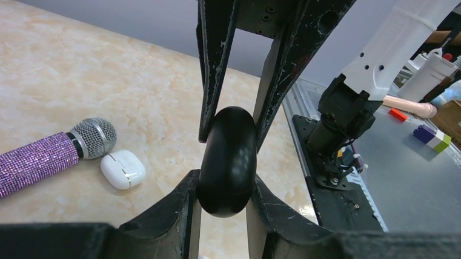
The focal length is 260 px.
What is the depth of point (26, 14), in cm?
53.1
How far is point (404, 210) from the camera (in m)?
0.48
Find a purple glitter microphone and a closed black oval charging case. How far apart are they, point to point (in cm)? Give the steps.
Purple glitter microphone: pixel (22, 166), depth ≈ 26.0 cm
Closed black oval charging case: pixel (226, 160), depth ≈ 11.3 cm
Offset in the image plane ≈ 20.4 cm
Depth offset = 26.0 - 11.3 = 14.7 cm
Straight-line distance = √(offset in the image plane² + depth offset²) = √(20.4² + 14.7²) = 25.1 cm
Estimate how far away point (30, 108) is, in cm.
36.2
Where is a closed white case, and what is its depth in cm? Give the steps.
Pixel: (122, 170)
Opposite edges: (110, 152), (135, 185)
Size in pixels = √((135 - 110)² + (185 - 152)²) = 41 px
Actual size ≈ 5.3 cm
Depth = focal length · actual size / size in pixels = 260 · 5.3 / 41 = 33.6 cm
